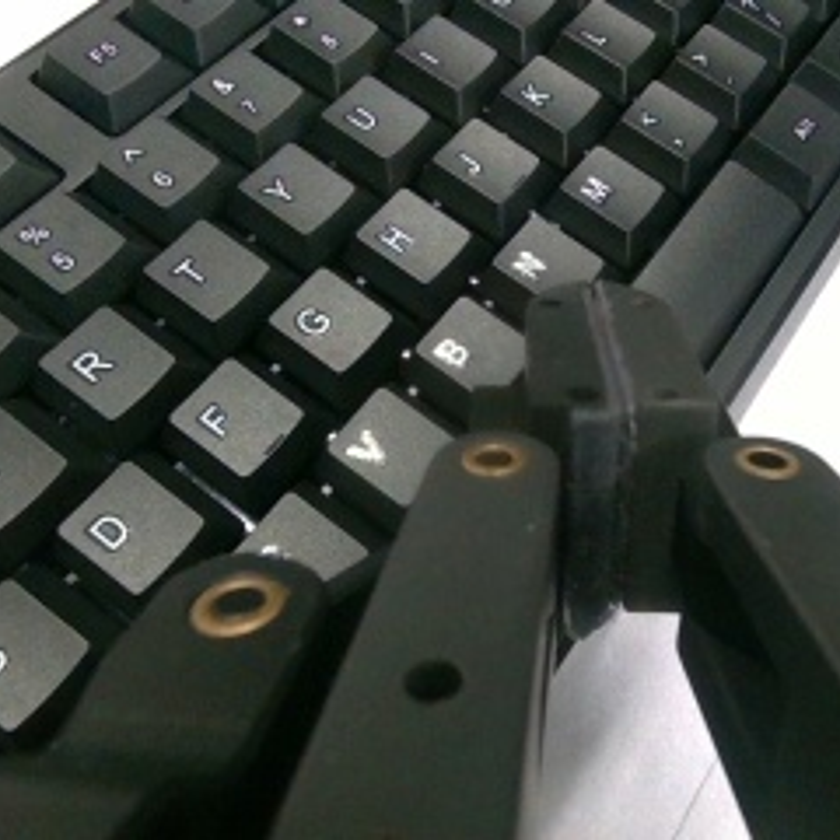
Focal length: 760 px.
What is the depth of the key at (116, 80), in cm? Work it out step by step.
Actual size: about 1.8 cm
Opposite edges: (59, 39), (153, 107)
Apparent size = sqrt((153 - 59)^2 + (107 - 39)^2) = 116 px
Distance = focal length * actual size / apparent size = 760 * 1.8 / 116 = 11.8 cm
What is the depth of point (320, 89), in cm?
12.7
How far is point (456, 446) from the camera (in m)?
0.081
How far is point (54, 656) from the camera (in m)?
0.088
